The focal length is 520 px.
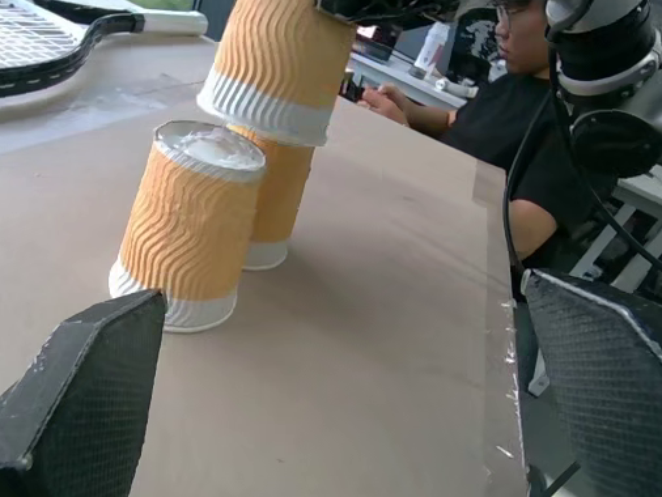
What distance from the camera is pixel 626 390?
0.237 feet

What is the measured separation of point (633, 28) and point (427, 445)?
0.301 m

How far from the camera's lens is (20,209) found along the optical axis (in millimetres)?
275

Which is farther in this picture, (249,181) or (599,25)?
(599,25)

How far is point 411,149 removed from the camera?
705 millimetres

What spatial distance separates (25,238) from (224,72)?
0.133 meters

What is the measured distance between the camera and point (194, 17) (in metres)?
0.768

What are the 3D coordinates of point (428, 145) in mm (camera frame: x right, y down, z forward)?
(143, -152, 782)

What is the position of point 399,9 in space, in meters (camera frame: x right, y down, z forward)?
(0.034, -0.121, 0.268)

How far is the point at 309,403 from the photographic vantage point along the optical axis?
23.1 cm

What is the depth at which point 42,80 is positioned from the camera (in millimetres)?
402

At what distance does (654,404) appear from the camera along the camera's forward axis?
0.220ft

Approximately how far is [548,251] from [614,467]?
0.921 m

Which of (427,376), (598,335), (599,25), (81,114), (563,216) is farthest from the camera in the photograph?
(563,216)

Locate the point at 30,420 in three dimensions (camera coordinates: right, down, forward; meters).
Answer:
(-0.035, 0.020, 0.057)

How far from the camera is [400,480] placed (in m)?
0.212

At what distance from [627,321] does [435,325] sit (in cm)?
26.5

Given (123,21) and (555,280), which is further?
(123,21)

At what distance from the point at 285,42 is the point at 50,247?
0.514ft

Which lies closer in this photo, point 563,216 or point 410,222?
point 410,222

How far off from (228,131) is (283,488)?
163mm

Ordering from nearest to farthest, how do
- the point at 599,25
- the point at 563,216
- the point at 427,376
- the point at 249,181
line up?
the point at 249,181 < the point at 427,376 < the point at 599,25 < the point at 563,216

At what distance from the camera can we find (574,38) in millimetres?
362
